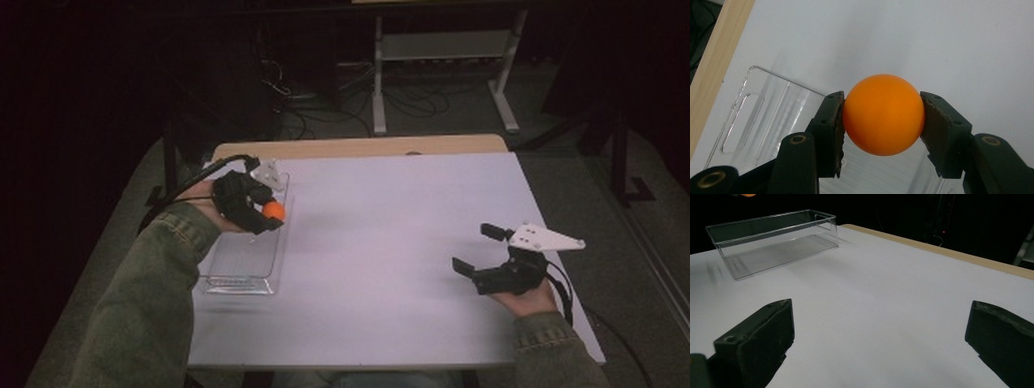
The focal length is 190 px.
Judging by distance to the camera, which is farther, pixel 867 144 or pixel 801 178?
pixel 867 144

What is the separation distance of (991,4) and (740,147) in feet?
1.384

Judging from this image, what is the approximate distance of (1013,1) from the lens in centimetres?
23.3

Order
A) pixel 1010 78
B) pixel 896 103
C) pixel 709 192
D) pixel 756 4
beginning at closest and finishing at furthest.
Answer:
pixel 709 192 < pixel 896 103 < pixel 1010 78 < pixel 756 4

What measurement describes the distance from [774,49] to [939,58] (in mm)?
256

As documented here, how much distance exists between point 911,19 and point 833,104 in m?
0.227

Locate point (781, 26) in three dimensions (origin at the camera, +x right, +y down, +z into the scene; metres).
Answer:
(-0.134, -0.118, 0.320)

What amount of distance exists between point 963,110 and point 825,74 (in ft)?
0.643

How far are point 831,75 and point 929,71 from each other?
139 mm

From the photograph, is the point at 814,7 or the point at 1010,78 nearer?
the point at 1010,78

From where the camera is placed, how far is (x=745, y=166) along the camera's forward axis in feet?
1.023

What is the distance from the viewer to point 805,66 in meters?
0.301

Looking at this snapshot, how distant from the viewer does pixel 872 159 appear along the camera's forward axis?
26.1cm

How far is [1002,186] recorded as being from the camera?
0.149 ft

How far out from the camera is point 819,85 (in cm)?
29.1

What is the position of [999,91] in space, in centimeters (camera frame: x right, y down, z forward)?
(16.8, -0.8, 23.0)

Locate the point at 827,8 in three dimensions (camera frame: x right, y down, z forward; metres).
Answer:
(-0.054, -0.139, 0.300)

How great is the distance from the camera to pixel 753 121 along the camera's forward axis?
1.036 ft

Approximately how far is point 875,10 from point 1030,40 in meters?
0.199

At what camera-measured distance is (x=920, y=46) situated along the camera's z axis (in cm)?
25.9

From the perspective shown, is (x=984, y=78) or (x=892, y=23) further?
(x=892, y=23)

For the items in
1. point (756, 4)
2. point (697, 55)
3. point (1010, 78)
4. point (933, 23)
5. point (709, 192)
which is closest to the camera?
point (709, 192)

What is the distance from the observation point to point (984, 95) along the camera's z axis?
234 millimetres
